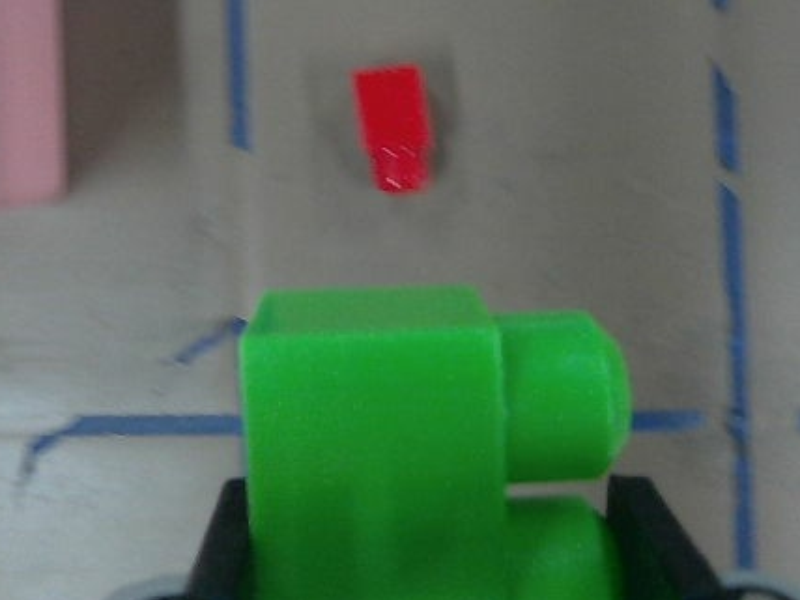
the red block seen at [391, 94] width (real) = 3.3 cm
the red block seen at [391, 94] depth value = 39.6 cm
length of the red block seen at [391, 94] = 5.8 cm
